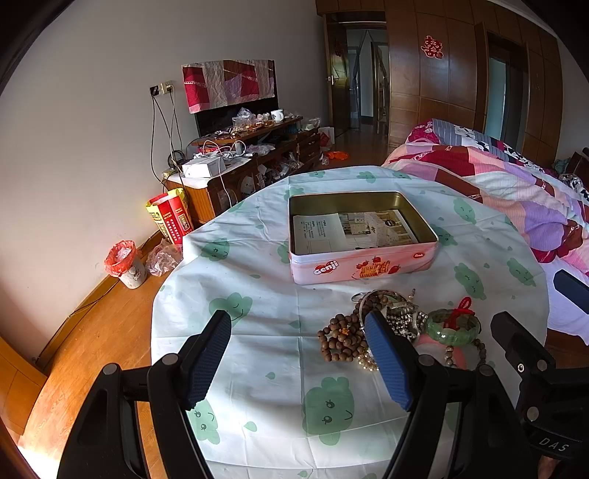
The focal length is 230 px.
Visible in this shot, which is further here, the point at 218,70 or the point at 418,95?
the point at 418,95

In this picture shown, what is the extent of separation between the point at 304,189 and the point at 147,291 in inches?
43.70

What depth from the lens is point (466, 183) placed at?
0.547 meters

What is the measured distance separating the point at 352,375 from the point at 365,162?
246.1cm

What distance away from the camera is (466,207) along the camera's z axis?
36.2cm

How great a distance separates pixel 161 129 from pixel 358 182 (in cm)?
133.3

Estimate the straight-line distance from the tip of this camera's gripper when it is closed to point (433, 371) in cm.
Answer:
8.4

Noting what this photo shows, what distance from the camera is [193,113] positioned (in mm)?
1103

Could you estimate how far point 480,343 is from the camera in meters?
0.173

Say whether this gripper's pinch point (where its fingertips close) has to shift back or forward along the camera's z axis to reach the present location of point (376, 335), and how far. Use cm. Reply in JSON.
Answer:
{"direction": "back", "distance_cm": 3.4}

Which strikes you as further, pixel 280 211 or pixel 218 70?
pixel 218 70

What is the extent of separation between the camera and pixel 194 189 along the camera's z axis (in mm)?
1175

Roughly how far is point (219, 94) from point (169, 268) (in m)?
1.174

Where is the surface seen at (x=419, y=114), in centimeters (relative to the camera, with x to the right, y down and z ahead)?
(157.1, -179.7, 219.1)

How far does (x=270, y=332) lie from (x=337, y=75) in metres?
3.637

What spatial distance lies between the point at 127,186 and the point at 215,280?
1285 millimetres

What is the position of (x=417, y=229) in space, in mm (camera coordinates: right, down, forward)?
(187, -37, 314)

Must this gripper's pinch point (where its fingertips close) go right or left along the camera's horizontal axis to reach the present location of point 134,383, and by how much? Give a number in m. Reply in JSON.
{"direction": "left", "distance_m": 0.061}

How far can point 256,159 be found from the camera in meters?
1.368

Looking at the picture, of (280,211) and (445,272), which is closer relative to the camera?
(445,272)

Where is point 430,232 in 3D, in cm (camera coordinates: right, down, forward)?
(18.2, -2.9, 26.9)

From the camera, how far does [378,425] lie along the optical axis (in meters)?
0.136

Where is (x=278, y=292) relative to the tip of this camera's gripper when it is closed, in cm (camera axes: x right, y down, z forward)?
(-2.1, 1.0, 13.2)

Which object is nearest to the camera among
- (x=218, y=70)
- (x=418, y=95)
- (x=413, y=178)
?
(x=413, y=178)

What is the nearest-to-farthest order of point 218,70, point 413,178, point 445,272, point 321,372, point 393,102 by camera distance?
point 321,372 < point 445,272 < point 413,178 < point 218,70 < point 393,102

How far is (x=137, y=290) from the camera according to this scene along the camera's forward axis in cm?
107.6

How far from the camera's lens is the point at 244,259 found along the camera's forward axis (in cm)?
31.0
